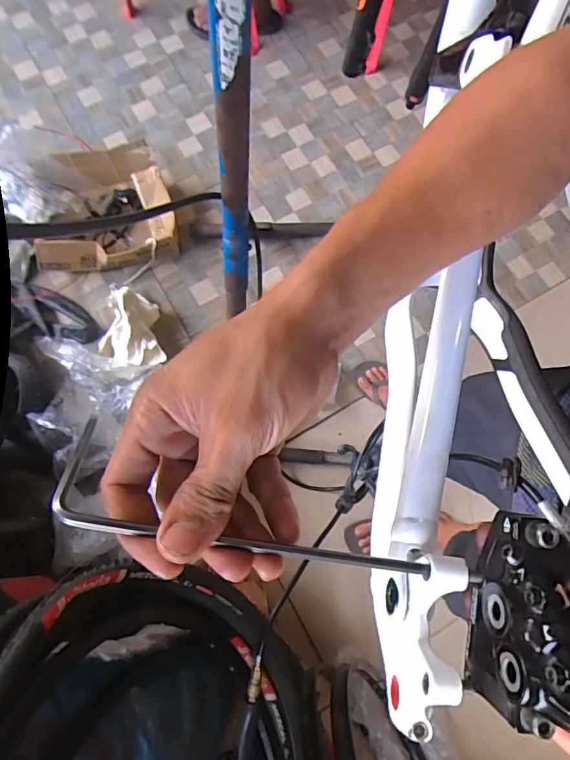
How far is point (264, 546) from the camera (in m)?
0.214
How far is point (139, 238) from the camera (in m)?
1.294
